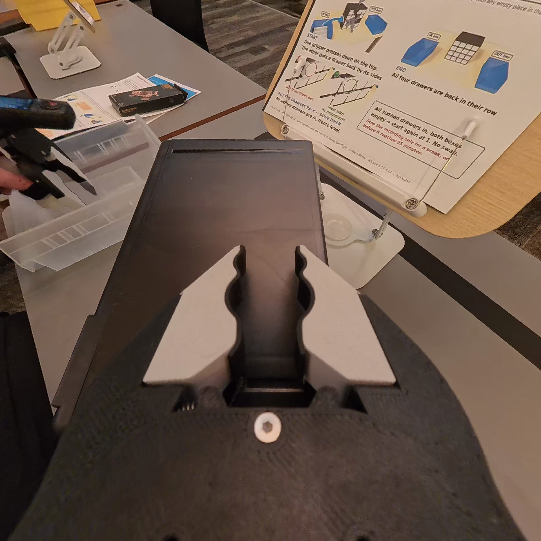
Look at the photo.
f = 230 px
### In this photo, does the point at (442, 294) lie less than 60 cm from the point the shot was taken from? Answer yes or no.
Yes

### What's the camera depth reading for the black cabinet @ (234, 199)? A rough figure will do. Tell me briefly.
Estimated at 20 cm.

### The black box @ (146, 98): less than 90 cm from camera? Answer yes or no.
Yes

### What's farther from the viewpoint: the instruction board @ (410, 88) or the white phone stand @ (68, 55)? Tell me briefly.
The white phone stand is further.

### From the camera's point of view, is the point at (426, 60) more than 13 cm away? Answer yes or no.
Yes

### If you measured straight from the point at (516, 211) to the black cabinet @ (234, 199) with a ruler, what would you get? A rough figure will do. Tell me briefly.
I'd say 27 cm.

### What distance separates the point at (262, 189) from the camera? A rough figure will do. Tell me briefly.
Roughly 20 cm.

